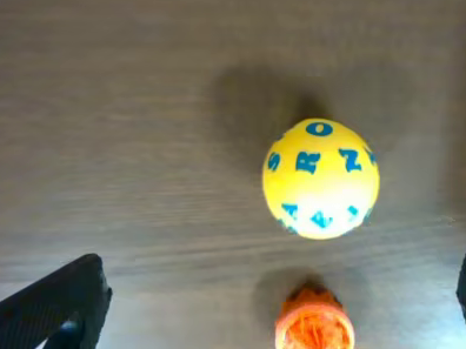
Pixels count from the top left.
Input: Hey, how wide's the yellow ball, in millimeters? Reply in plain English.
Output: It's about 62 millimeters across.
